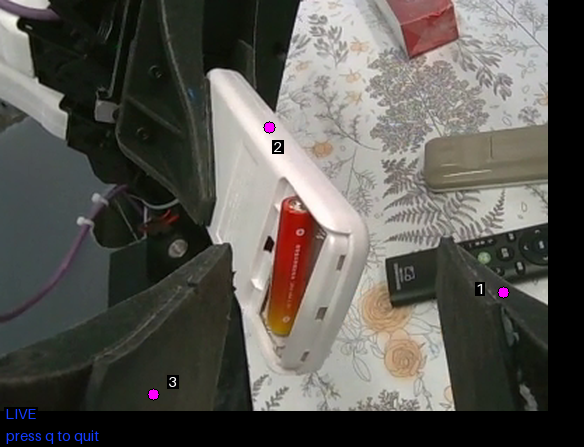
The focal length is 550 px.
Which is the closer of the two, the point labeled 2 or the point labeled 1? the point labeled 1
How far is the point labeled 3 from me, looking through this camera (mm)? 89 millimetres
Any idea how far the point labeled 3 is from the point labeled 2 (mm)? 113 millimetres
